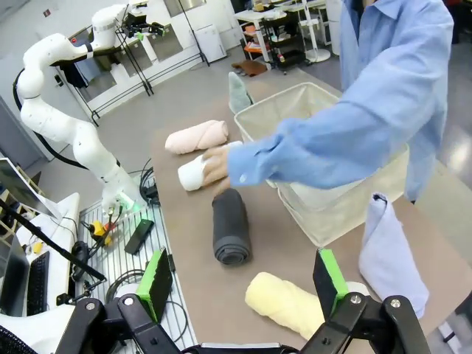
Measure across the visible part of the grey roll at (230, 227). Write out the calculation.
Physical size ≈ 8.9 cm
Endpoints: (213, 229), (249, 225)
Size in pixels = √((249 − 213)² + (229 − 225)²) = 36 px
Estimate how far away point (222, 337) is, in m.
0.508
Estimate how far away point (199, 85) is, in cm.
353.0
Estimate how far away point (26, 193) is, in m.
0.861
